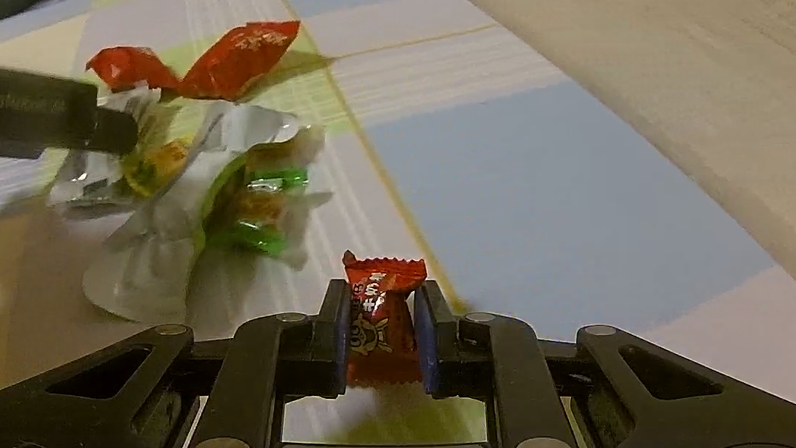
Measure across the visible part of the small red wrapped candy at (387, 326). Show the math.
Physical size ≈ 3.4 cm
Endpoints: (385, 257), (389, 384)
Apparent size = √((389 − 385)² + (384 − 257)²) = 127 px
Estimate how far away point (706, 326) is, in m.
0.159
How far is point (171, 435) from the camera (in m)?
0.070
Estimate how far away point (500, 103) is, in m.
0.272
